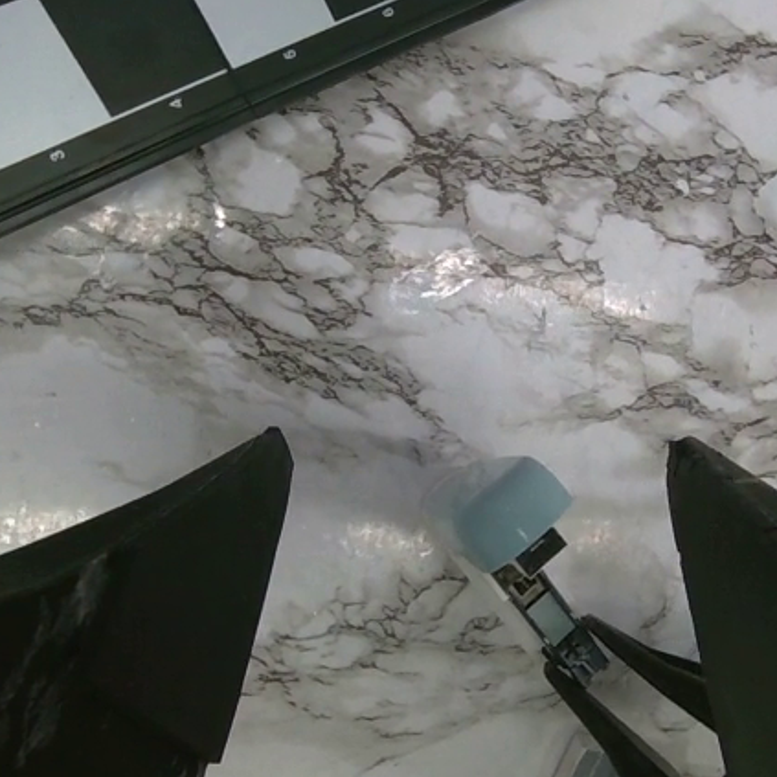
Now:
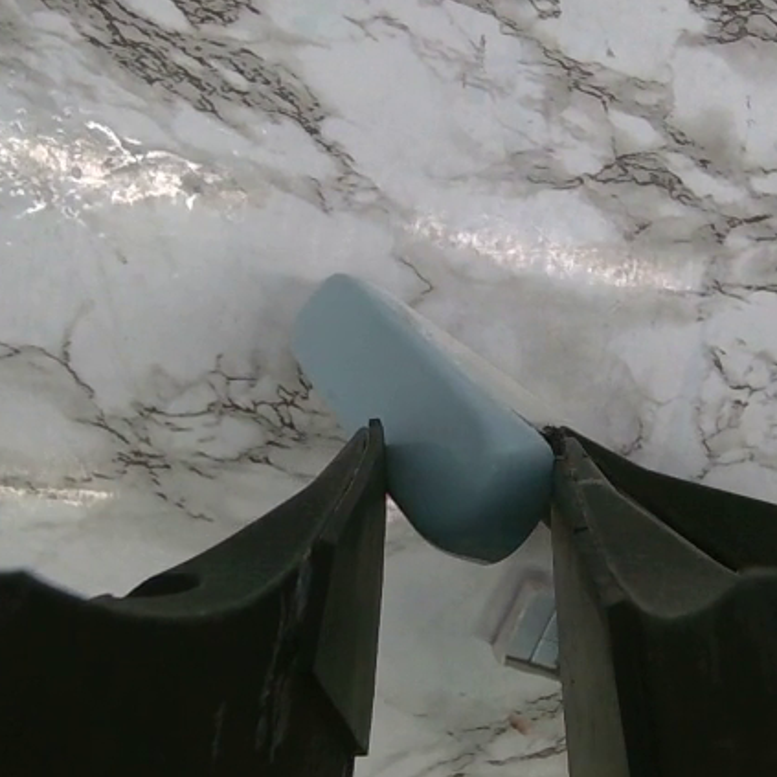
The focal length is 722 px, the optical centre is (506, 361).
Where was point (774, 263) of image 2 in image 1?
[770, 454]
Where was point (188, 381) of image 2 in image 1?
[314, 610]
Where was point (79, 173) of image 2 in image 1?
hidden
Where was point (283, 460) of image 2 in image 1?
[387, 663]
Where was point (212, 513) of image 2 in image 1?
[330, 712]
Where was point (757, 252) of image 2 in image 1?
[757, 448]
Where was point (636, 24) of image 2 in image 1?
[663, 281]
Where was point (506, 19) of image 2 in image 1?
[562, 292]
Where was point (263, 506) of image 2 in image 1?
[370, 701]
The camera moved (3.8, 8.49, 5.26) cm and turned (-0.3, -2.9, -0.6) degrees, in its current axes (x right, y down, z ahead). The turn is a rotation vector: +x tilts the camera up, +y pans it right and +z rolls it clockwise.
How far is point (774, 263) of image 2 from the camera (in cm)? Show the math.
Match in image 1: (770, 454)
Lens distortion: small
Without the rotation = (770, 454) rotated by (0.3, 2.9, 0.6) degrees = (811, 455)
Shift in y = 455 − 263 = 192 px
Pixels from centre = 455 − 361 = 94 px
Depth = (focal length × move down − pixels from centre × move ahead) / shift = (722 × 8.49 − 94 × 5.26) / 192 = (6129.78 − 494.44) / 192 = 5635.34 / 192 = 29.4 cm
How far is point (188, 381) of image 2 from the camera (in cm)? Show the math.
Match in image 1: (314, 610)
Lens distortion: small
Without the rotation = (314, 610) rotated by (0.3, 2.9, 0.6) degrees = (350, 601)
Shift in y = 601 − 381 = 220 px
Pixels from centre = 601 − 361 = 240 px
Depth = (focal length × move down − pixels from centre × move ahead) / shift = (722 × 8.49 − 240 × 5.26) / 220 = (6129.78 − 1262.4) / 220 = 4867.38 / 220 = 22.1 cm
